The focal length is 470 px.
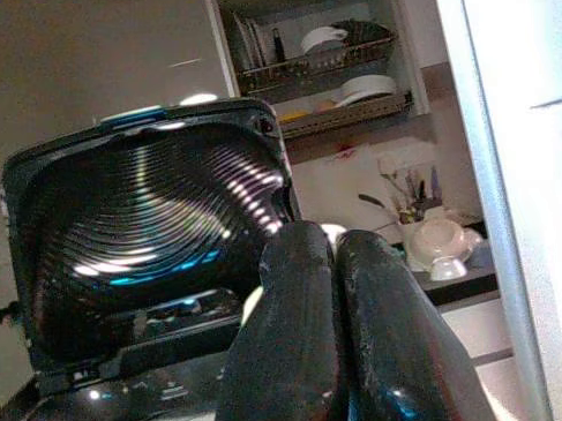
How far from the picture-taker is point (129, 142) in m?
0.74

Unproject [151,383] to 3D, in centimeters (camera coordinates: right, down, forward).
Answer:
(-21.1, 28.2, 77.2)

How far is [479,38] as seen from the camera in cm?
31.5

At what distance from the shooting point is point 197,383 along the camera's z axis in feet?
2.54

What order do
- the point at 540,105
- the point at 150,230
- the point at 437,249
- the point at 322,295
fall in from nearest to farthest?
the point at 322,295
the point at 540,105
the point at 150,230
the point at 437,249

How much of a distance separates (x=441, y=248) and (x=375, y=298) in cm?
103.9

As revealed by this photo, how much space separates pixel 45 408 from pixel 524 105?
763 mm

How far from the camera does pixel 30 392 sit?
743 millimetres

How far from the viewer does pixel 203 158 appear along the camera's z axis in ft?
2.46

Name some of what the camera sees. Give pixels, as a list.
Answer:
- dish rack (323, 61)

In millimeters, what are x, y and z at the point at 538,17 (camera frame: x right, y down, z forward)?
(163, -123, 289)

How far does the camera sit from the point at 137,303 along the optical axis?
0.74 metres

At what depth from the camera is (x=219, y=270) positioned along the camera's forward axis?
2.470ft

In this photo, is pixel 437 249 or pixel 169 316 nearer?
pixel 169 316

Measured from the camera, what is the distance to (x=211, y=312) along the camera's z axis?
30.38 inches

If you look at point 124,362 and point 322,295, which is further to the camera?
point 124,362

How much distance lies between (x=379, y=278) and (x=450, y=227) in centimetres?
106.2

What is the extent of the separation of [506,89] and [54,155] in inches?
26.49
